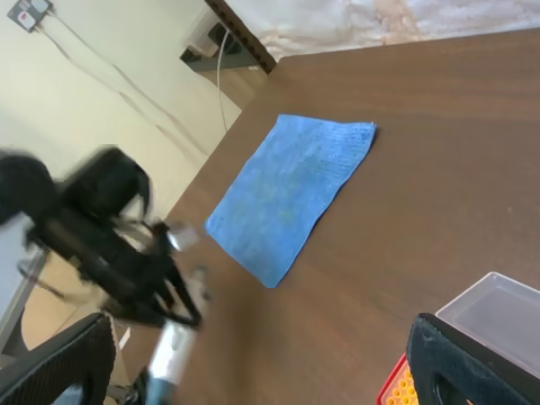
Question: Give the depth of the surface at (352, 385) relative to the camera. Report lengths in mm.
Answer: That's 400 millimeters.

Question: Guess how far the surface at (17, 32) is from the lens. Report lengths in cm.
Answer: Maybe 133.9 centimeters.

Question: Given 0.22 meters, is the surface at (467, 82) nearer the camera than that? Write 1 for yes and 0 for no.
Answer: 0

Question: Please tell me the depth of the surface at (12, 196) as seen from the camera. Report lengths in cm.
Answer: Looks like 34.3 centimeters.

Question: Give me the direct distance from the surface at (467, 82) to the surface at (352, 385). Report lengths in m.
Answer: roughly 0.424 meters

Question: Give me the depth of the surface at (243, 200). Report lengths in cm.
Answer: Estimated at 74.6 centimeters.

